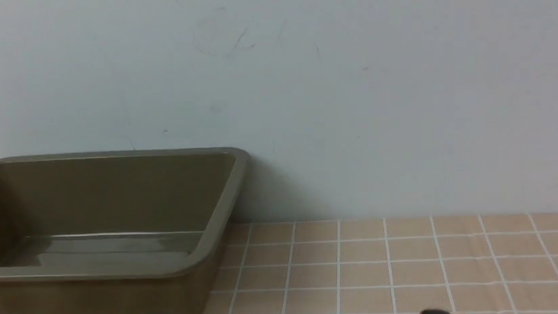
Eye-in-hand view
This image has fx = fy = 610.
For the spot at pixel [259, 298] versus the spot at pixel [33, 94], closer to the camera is the spot at pixel [259, 298].
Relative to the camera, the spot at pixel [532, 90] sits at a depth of fifty-eight centimetres.
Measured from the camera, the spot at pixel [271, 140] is sixty-four centimetres away.
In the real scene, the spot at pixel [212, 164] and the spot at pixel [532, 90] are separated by thirty-two centimetres, point to point.
